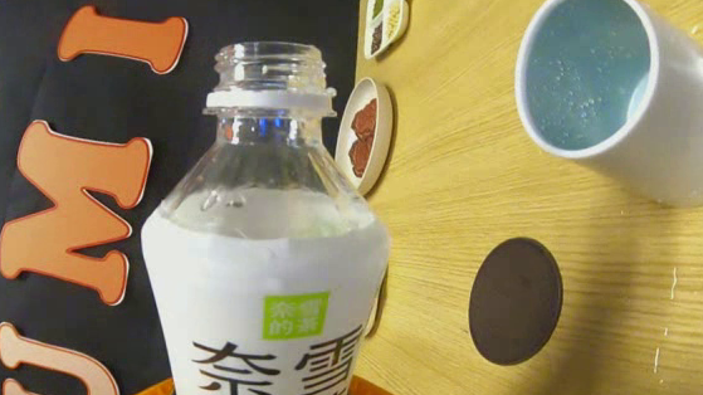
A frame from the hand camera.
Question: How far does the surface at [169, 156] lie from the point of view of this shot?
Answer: 71.7 cm

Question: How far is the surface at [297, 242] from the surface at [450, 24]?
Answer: 48.5 cm

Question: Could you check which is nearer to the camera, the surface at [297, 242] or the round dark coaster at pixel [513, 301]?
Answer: the surface at [297, 242]

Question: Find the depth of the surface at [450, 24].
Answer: 46.6 cm

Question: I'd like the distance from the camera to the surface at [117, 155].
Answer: 68.5 cm

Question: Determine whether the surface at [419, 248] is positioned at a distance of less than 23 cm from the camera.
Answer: no

